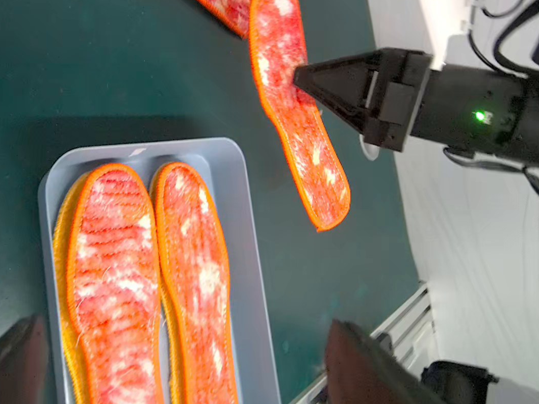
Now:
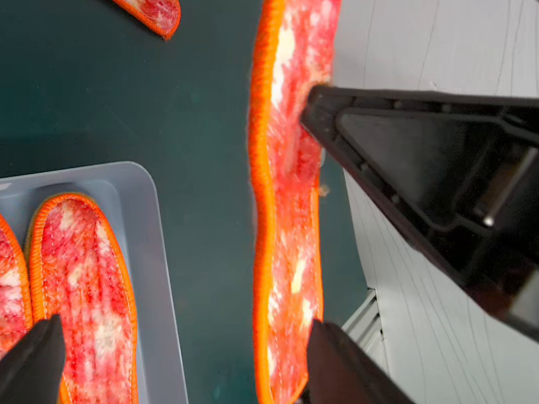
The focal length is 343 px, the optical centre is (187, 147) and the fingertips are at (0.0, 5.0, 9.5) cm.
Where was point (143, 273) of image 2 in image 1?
[232, 234]
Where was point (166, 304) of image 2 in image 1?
[254, 267]
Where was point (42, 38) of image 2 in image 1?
[154, 38]
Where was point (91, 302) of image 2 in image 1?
[196, 250]
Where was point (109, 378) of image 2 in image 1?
[209, 313]
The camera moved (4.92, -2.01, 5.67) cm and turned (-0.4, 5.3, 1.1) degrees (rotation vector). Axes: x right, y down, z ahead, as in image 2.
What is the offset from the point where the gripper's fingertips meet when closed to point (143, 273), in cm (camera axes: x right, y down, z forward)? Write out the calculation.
In image 1: (232, 234)
Lens distortion: small
Without the rotation = (232, 234) rotated by (0.4, -5.3, -1.1) degrees = (202, 230)
Disparity in x = 202 − 143 = 59 px
Pixels from centre = 202 − 187 = 15 px
Depth = (focal length × move right − pixels from centre × move ahead) ÷ disparity = (343 × 4.92 − 15 × 5.67) ÷ 59 = (1687.56 − 85.05) ÷ 59 = 1602.51 ÷ 59 = 27.2 cm
Right of the camera ≈ -3.5 cm
Down from the camera ≈ 9.3 cm
Offset = (right, down, depth) − fingertips = (-3.5, 9.3, 27.2) − (0.0, 5.0, 9.5) = (-3.5, 4.3, 17.7) cm
Between the fingers? no
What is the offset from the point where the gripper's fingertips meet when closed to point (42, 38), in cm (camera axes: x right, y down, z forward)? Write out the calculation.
In image 1: (154, 38)
Lens distortion: small
Without the rotation = (154, 38) rotated by (0.4, -5.3, -1.1) degrees = (119, 35)
Disparity in x = 119 − 42 = 77 px
Pixels from centre = 119 − 187 = -68 px
Depth = (focal length × move right − pixels from centre × move ahead) ÷ disparity = (343 × 4.92 − (-68) × 5.67) ÷ 77 = (1687.56 − (-385.56)) ÷ 77 = 2073.12 ÷ 77 = 26.9 cm
Right of the camera ≈ -11.5 cm
Down from the camera ≈ -8.0 cm
Offset = (right, down, depth) − fingertips = (-11.5, -8.0, 26.9) − (0.0, 5.0, 9.5) = (-11.5, -13.0, 17.4) cm
Between the fingers? no
